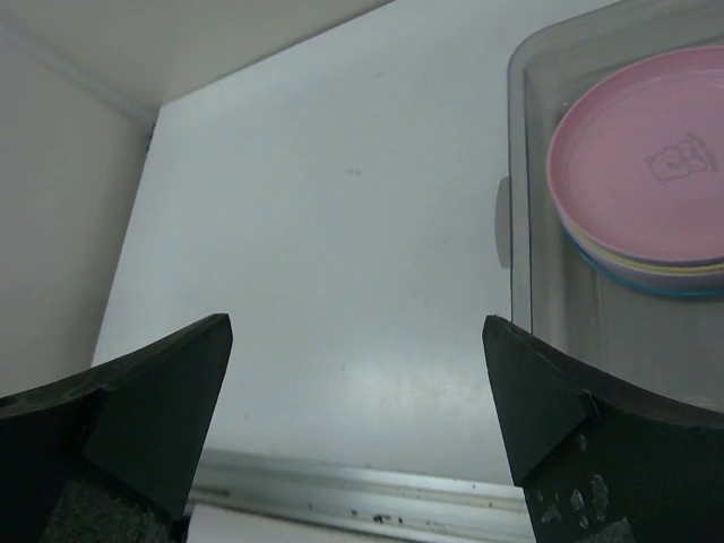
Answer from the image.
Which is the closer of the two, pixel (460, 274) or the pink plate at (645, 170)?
pink plate at (645, 170)
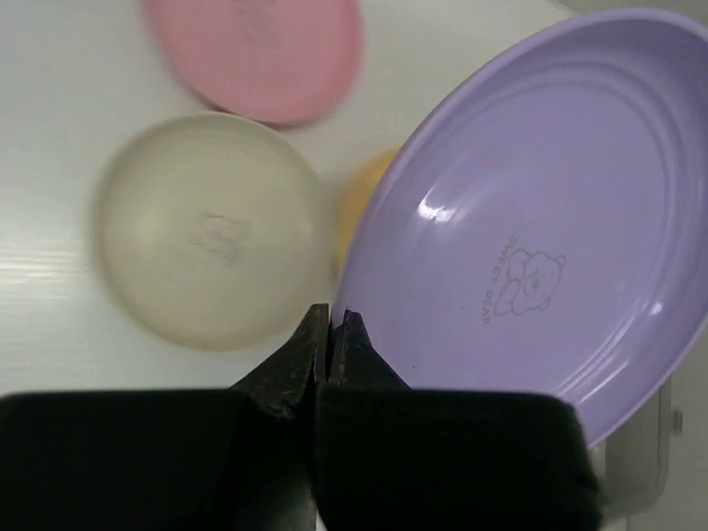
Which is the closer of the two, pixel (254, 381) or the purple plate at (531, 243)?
pixel (254, 381)
